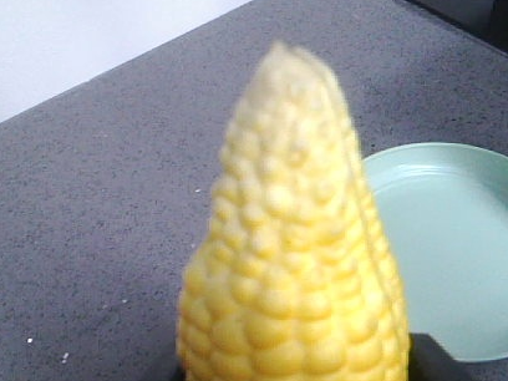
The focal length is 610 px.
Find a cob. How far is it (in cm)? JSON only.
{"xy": [293, 336], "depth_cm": 8.5}
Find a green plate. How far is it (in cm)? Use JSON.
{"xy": [489, 243], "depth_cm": 46.0}
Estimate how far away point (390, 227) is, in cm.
47.2
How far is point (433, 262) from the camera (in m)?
0.452
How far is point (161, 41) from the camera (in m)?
0.649
